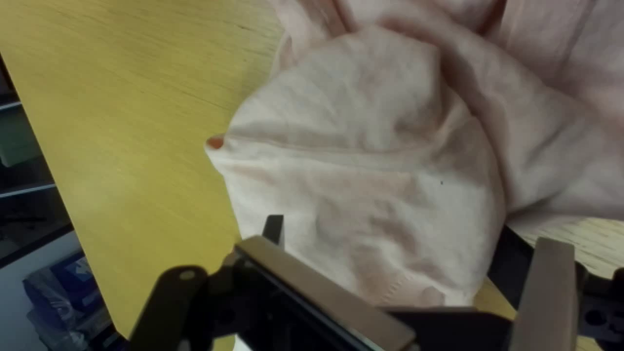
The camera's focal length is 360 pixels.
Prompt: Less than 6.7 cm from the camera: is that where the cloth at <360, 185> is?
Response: Nope.

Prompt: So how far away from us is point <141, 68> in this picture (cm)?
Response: 27.6 cm.

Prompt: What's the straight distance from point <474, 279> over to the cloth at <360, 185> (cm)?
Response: 5.9 cm.

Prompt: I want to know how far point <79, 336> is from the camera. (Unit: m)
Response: 2.007 m.

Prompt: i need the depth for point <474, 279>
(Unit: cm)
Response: 14.4 cm.

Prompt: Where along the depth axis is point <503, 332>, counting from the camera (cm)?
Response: 8.6 cm.

